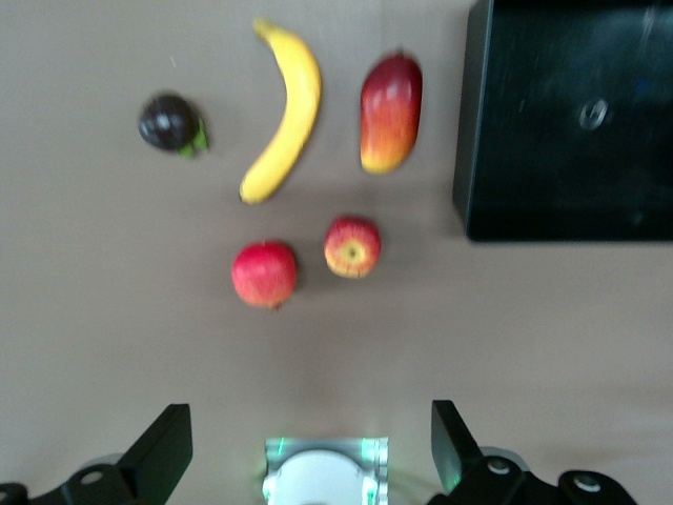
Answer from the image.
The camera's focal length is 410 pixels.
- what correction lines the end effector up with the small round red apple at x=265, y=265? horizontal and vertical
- 75 millimetres left / 26 millimetres up
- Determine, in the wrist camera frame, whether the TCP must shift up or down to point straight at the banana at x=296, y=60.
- Up
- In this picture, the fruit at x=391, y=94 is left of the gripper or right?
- Right
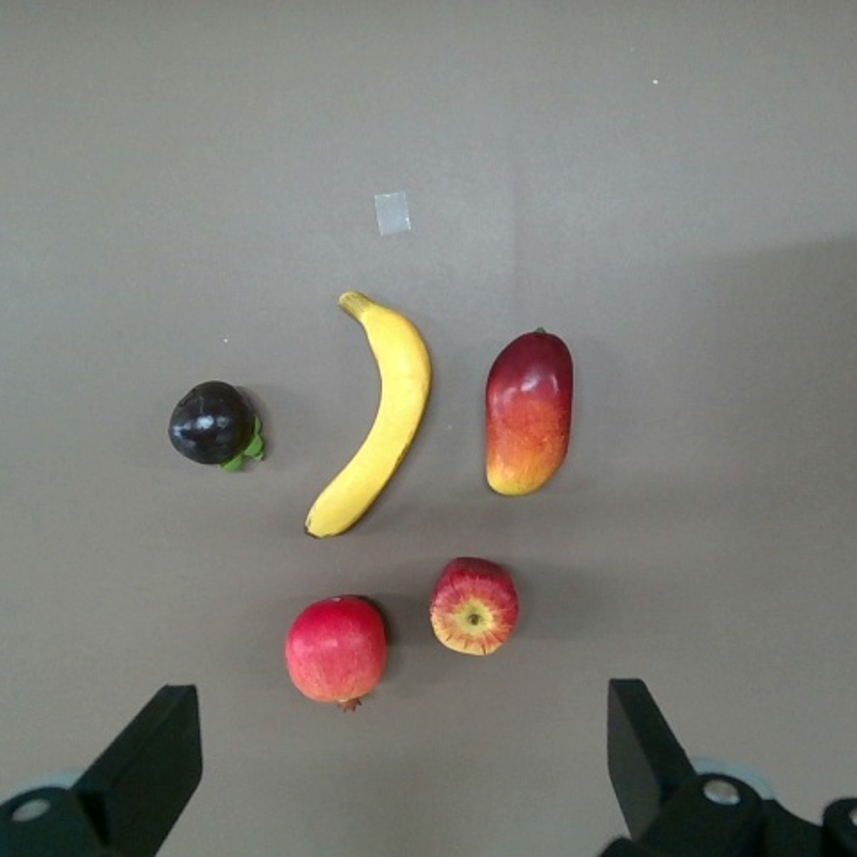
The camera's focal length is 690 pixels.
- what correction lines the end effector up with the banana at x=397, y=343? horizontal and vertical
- 31 millimetres left / 100 millimetres up
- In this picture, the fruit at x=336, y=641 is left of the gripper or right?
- Left
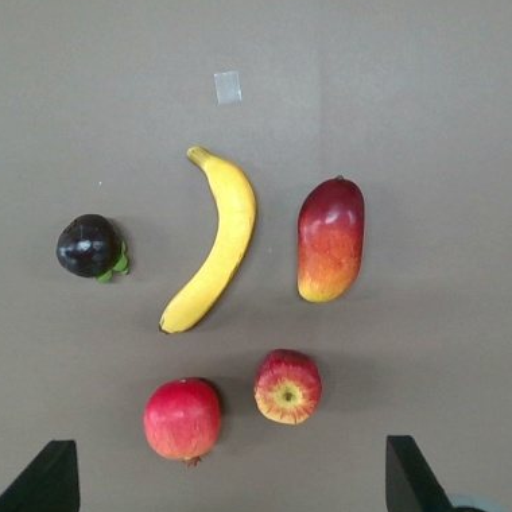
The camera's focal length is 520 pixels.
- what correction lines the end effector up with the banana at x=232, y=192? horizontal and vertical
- 25 millimetres left / 90 millimetres up
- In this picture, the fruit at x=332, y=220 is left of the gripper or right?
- Right
